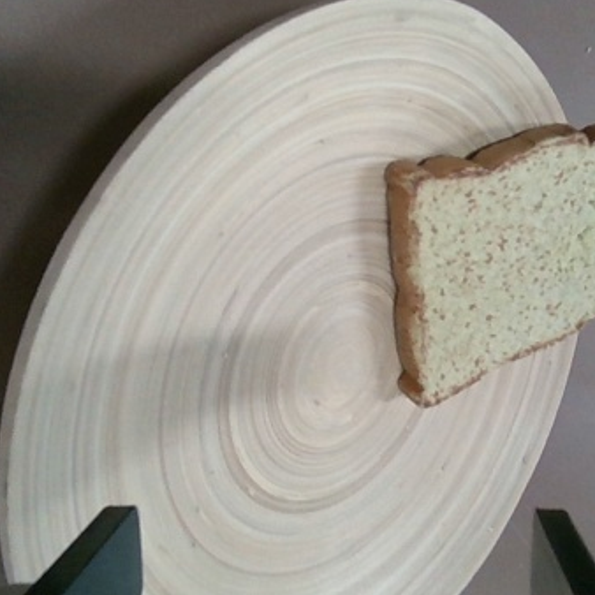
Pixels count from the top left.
Which way should the end effector shift to line up with the wooden plate at column 206, row 365, left or right? Answer in a sentence.
Answer: That's left.
how far from the bread at column 516, row 240 are the gripper tips right now
Round it. Tell me briefly.
Answer: 19 centimeters.
Determine if the end effector, advanced 12 centimeters along its pointing direction, would still be short of the wooden plate at column 206, row 365. Yes or no?
Answer: no
